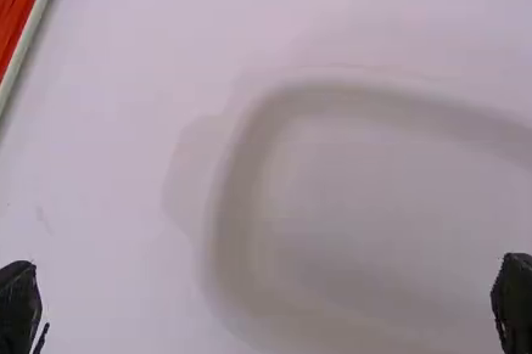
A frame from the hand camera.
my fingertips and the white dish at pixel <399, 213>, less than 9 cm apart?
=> No.
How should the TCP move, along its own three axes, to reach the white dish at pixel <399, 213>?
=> Right: 7.2 cm, then down: 9.4 cm, then forward: 14.3 cm.
